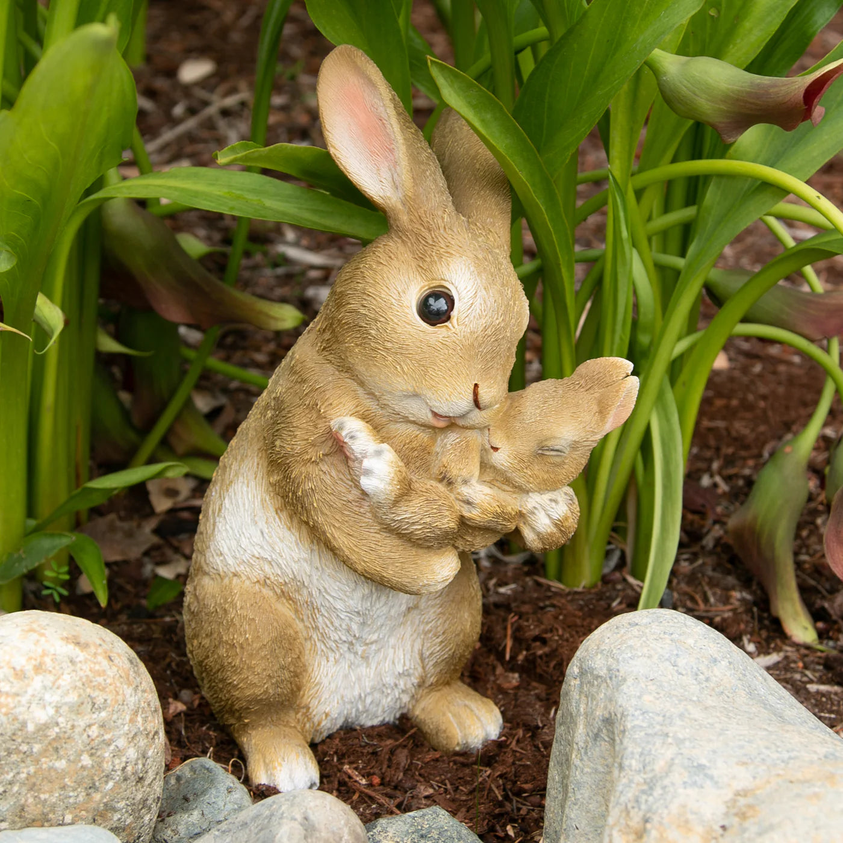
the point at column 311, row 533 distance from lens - 62.4 centimetres.
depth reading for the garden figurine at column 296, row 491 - 61.1 centimetres.
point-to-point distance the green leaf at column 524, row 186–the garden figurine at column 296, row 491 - 13.8 centimetres.
